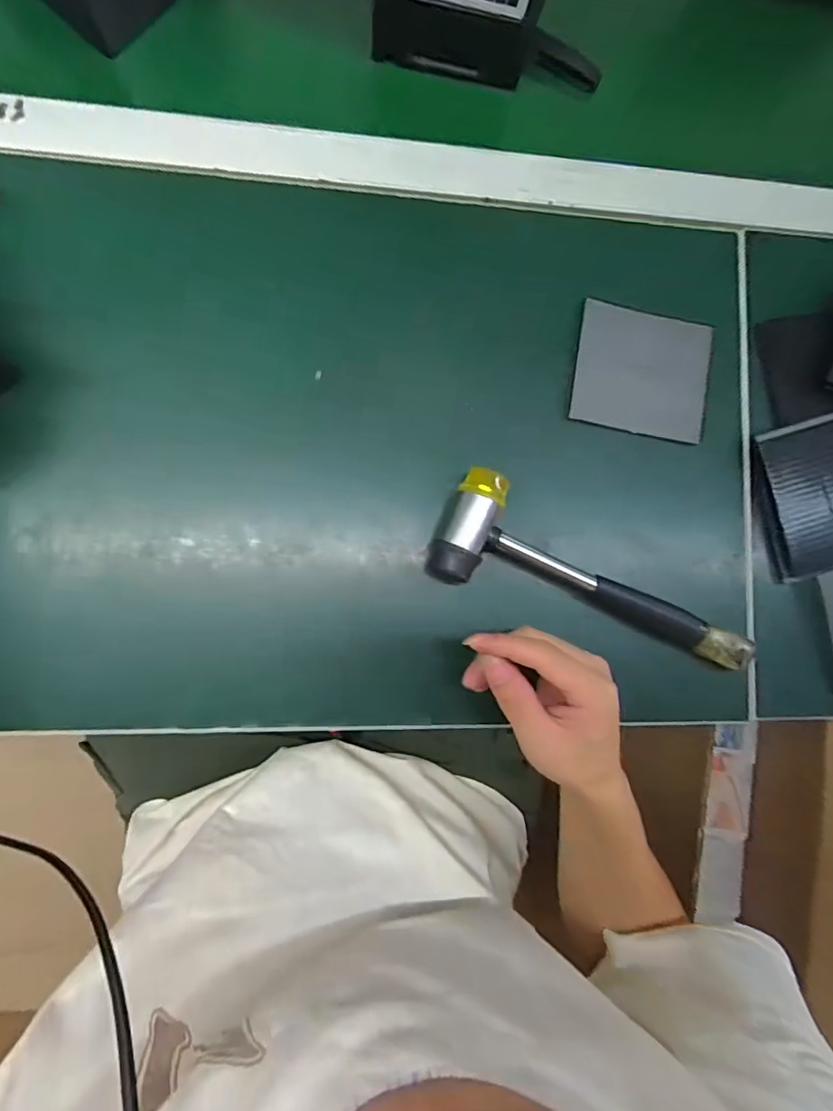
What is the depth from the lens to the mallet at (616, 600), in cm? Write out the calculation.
Edges: (443, 514), (748, 666)
Actual size across the view ~ 25.5 cm
Size in pixels = sqrt((748 - 443)**2 + (666 - 514)**2) = 341 px
Focal length ~ 540 px
Depth = focal length * actual size / size in pixels = 540 * 25.5 / 341 = 40.4 cm
